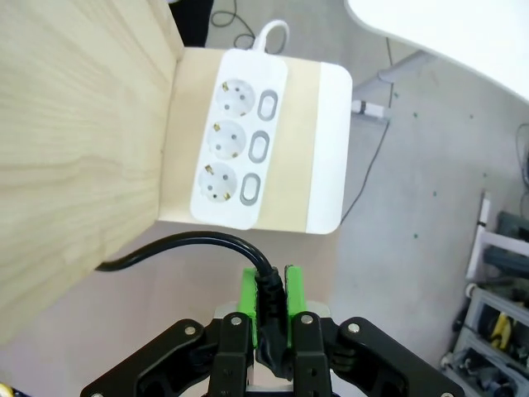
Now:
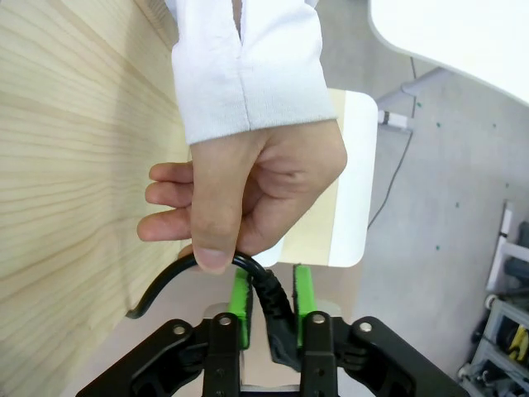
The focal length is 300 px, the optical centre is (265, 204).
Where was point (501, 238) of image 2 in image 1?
[479, 227]
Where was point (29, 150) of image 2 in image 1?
[27, 54]
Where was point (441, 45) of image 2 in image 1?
[417, 26]
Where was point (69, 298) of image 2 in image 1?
[43, 220]
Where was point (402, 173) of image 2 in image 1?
[378, 162]
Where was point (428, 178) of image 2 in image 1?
[405, 167]
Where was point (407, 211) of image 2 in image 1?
[384, 199]
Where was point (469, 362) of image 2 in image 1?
[451, 351]
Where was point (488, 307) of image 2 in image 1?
[468, 295]
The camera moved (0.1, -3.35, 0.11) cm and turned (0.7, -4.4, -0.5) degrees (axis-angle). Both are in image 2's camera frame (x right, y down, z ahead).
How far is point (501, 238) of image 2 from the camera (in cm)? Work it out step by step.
In image 1: (479, 227)
Lens distortion: too large to triangulate
Depth by eye ≈ 132.8 cm
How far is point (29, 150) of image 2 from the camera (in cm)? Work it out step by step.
In image 1: (27, 54)
Lens distortion: too large to triangulate
Depth by eye ≈ 7.4 cm
